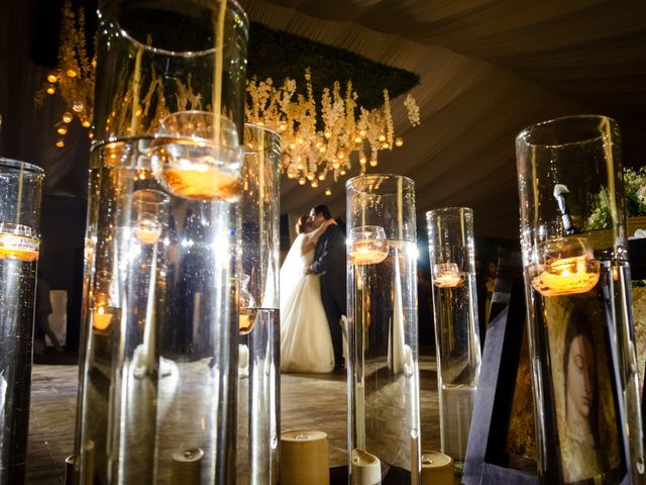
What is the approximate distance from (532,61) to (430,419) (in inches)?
157

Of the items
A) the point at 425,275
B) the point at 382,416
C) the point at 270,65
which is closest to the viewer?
the point at 382,416

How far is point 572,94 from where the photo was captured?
19.0 ft

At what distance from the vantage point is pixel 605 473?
59 cm

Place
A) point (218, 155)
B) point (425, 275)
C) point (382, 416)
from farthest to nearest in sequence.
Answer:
point (425, 275), point (382, 416), point (218, 155)

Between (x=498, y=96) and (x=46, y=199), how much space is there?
21.6 ft

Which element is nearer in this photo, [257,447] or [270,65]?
[257,447]

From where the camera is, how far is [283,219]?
29.1 feet

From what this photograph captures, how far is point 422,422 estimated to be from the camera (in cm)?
182

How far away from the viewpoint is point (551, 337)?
0.61 metres

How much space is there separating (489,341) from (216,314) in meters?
0.76

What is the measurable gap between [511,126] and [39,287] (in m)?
6.14

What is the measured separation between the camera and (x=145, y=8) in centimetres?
42

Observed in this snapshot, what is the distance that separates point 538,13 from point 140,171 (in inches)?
152

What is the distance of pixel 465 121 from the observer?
5781 millimetres

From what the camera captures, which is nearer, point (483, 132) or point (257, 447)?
point (257, 447)

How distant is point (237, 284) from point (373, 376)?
0.42 m

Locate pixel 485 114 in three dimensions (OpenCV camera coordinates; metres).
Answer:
(1.93, -1.52, 5.77)

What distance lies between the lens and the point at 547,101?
580cm

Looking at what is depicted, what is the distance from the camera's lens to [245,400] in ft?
2.06

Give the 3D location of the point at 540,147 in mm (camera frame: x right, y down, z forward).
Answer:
(301, -132, 669)

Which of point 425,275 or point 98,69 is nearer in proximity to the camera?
point 98,69

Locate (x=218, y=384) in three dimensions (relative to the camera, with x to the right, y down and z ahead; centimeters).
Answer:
(-8, 11, 39)
